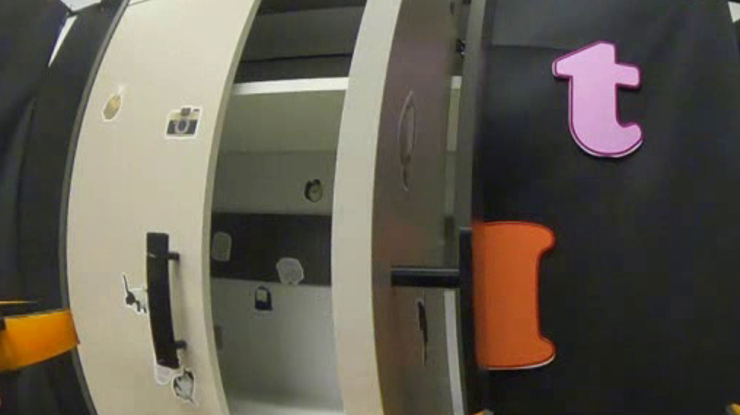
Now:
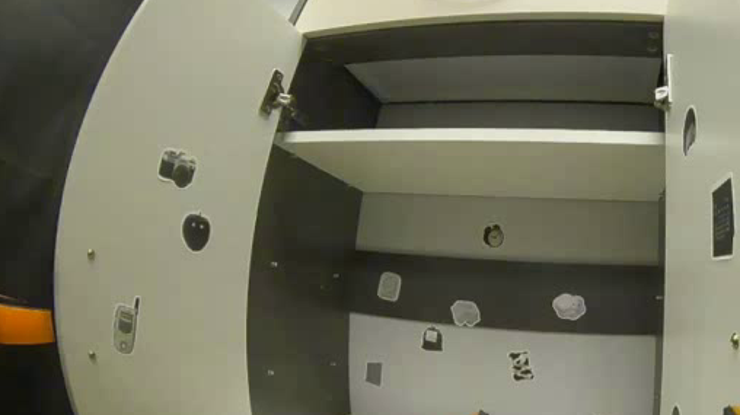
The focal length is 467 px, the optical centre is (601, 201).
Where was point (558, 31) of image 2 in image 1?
out of view
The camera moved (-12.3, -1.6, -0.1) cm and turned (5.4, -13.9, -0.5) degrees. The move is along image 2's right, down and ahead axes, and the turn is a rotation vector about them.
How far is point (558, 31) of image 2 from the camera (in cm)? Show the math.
In image 1: out of view, so can't triangulate
Depth ≈ 53.0 cm
